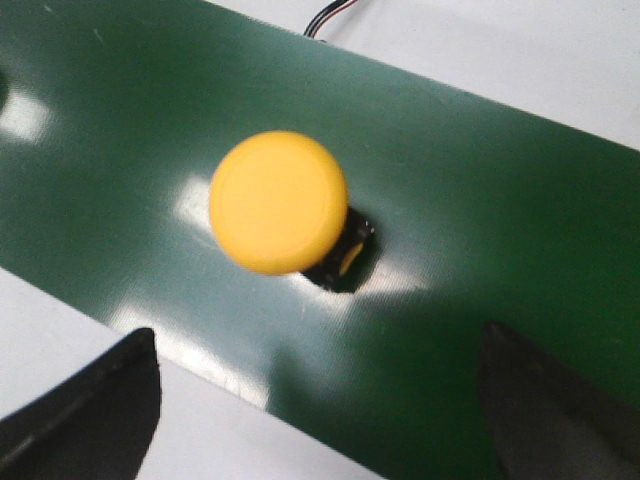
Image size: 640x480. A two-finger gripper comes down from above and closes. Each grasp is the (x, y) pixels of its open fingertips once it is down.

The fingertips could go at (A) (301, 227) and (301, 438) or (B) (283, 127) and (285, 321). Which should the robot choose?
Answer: B

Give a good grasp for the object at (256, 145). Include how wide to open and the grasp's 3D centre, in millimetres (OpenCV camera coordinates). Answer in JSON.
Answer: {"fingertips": [[232, 293], [361, 147]], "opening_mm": 59, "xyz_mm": [-6, -2, 150]}

